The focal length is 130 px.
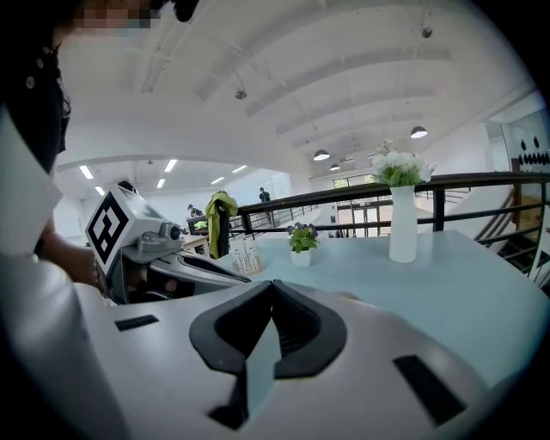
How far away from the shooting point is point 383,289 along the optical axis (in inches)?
9.46

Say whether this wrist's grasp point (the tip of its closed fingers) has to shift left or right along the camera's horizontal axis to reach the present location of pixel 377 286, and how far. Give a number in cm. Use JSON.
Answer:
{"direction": "right", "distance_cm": 26.6}

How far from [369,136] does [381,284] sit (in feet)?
21.686

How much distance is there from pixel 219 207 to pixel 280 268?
82.8cm

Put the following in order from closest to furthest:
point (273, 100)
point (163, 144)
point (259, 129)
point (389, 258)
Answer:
point (389, 258)
point (163, 144)
point (273, 100)
point (259, 129)

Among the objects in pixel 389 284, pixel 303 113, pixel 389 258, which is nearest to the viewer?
pixel 389 284

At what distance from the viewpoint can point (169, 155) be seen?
6.689ft

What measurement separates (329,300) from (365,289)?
0.990 ft

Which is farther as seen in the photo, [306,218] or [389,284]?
[306,218]

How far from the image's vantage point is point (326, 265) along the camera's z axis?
0.418m

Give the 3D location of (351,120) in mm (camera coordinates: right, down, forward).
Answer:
(2683, -3451, 3575)

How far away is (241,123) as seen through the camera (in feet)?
10.592

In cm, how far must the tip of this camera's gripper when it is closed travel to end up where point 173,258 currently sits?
11.7

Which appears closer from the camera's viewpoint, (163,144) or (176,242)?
(176,242)

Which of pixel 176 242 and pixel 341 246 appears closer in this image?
pixel 176 242

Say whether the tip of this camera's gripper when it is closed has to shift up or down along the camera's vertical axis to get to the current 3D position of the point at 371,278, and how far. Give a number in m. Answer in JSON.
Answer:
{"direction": "down", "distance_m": 0.115}

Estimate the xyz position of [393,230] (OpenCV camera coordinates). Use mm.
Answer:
(375, 41, 328)

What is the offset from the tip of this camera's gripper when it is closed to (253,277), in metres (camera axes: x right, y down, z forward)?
(-0.072, 0.158, 0.329)

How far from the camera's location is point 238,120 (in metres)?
3.132

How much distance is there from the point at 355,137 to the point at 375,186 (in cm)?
583.2

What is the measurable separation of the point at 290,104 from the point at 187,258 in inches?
169.88

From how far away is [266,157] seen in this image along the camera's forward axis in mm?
4409

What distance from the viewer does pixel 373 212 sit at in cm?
611.6

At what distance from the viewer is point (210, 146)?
2768 millimetres

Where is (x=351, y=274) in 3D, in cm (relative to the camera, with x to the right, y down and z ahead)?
(22.6, 16.9, 33.8)

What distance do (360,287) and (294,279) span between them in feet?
0.628

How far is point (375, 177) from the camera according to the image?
1.097 ft
